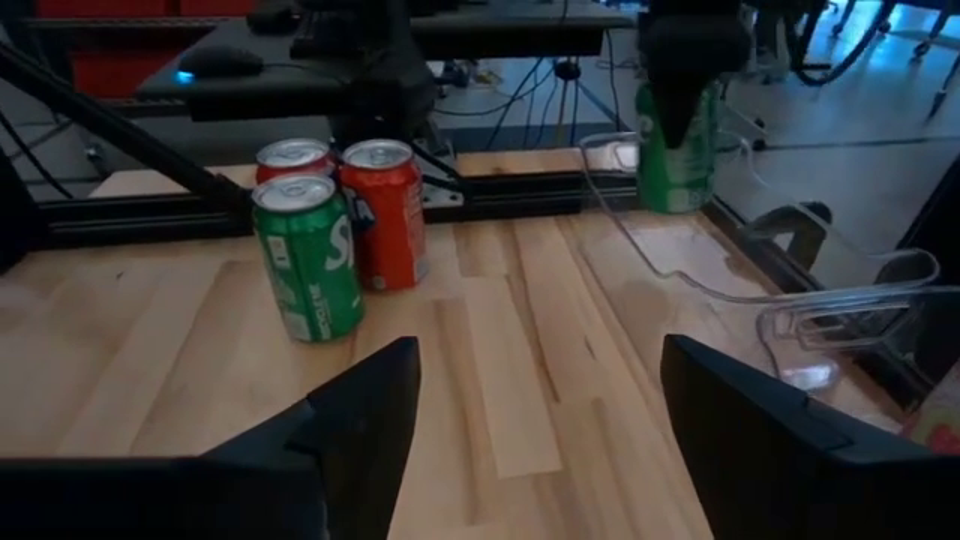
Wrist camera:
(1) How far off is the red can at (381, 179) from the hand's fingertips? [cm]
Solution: 29.4 cm
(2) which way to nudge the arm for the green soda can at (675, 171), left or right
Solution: right
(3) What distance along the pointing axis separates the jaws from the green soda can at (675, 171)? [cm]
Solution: 31.7 cm
